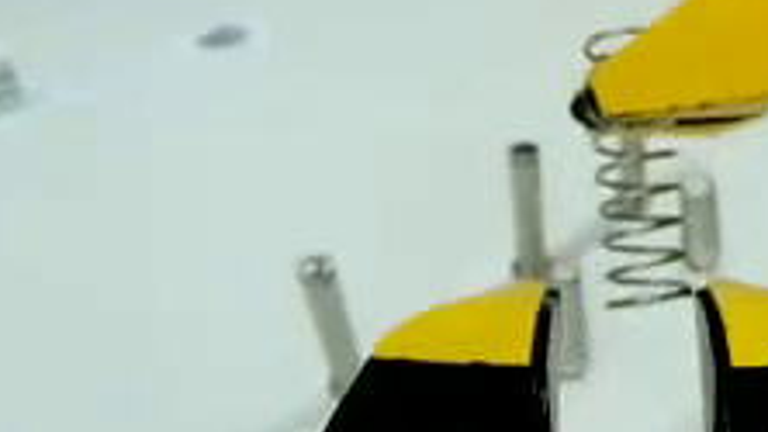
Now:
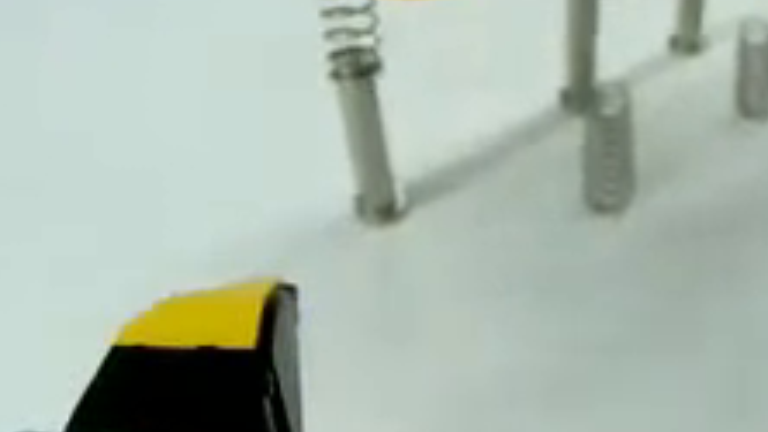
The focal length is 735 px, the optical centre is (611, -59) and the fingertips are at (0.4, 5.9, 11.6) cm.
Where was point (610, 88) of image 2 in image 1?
[560, 255]
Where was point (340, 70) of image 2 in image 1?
[305, 273]
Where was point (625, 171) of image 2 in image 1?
[581, 338]
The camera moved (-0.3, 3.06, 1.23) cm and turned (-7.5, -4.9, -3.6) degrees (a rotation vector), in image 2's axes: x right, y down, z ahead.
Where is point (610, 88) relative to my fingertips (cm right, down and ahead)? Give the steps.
Match in image 1: (560, 255)
Lens distortion: too large to triangulate
Depth by eye ≈ 26.4 cm
Right of the camera = (x - centre x) · depth / focal length = (610 - 611) · 26.4 / 735 = 0.0 cm
Down from the camera = (y - centre y) · depth / focal length = (88 - (-59)) · 26.4 / 735 = 5.3 cm
From the fingertips = (right, down, depth) - fingertips = (0.0, 5.3, 26.4) - (0.4, 5.9, 11.6) = (-0.4, -0.6, 14.8) cm
If I closed now, would that point be between the fingertips? no
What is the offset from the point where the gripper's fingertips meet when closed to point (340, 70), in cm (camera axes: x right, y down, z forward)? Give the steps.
Match in image 1: (305, 273)
Lens distortion: too large to triangulate
Depth by eye ≈ 18.5 cm
Right of the camera ≈ -7.2 cm
Down from the camera ≈ 3.5 cm
From the fingertips = (right, down, depth) - fingertips = (-7.2, 3.5, 18.5) - (0.4, 5.9, 11.6) = (-7.6, -2.4, 6.9) cm
If I closed now, would that point be between the fingertips? no
